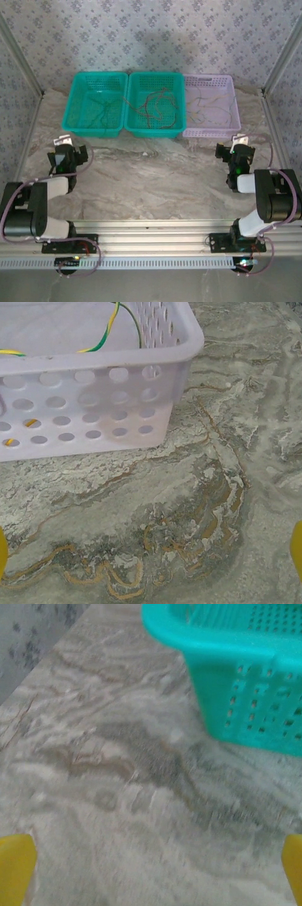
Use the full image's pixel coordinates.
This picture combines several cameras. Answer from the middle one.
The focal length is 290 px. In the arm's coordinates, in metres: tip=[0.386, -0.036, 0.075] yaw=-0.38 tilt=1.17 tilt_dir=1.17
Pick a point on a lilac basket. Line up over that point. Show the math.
Lilac basket: at (56, 406)
Going straight down, the gripper lands at: (143, 584)
Offset right in the picture ≈ -0.041 m
Offset up in the picture ≈ 0.059 m
Picture right, in the arm's axes = (cos(yaw), sin(yaw)) = (cos(-0.38), sin(-0.38)) = (0.929, -0.371)
Picture up, in the arm's axes = (-sin(yaw), cos(yaw)) = (0.371, 0.929)
Move = offset right · picture right + offset up · picture up = -0.041 · (0.929, -0.371) + 0.059 · (0.371, 0.929) = (-0.016, 0.070) m
Target = tip + move = (0.386, -0.036) + (-0.016, 0.070) = (0.370, 0.034) m
Length of the move = √((-0.016)² + 0.070²) = 0.072 m
Lined up before the move (within 0.02 m)? 0.072 ≥ 0.02, so no
